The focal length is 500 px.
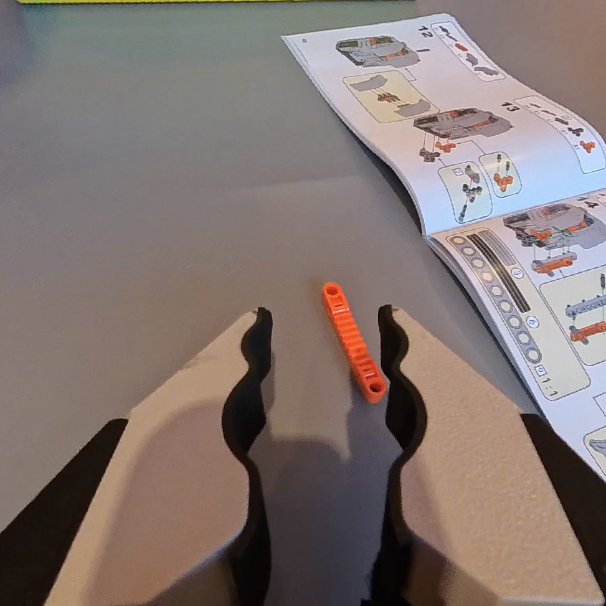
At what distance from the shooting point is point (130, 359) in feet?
0.653

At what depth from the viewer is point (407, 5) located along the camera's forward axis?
0.384 metres

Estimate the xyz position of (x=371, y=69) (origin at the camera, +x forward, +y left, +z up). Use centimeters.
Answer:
(32.9, -4.5, 14.1)

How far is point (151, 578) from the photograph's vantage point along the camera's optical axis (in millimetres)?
64

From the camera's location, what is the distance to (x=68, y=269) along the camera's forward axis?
0.222 m

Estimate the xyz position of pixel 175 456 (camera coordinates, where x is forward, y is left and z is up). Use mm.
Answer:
(84, 21, -27)

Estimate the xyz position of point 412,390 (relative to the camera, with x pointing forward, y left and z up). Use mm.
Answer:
(98, -22, -18)

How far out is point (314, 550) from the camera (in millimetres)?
160

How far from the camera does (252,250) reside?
237 mm

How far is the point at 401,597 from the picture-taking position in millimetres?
152

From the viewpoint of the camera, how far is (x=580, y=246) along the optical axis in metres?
0.242

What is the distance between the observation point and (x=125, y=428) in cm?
9.2
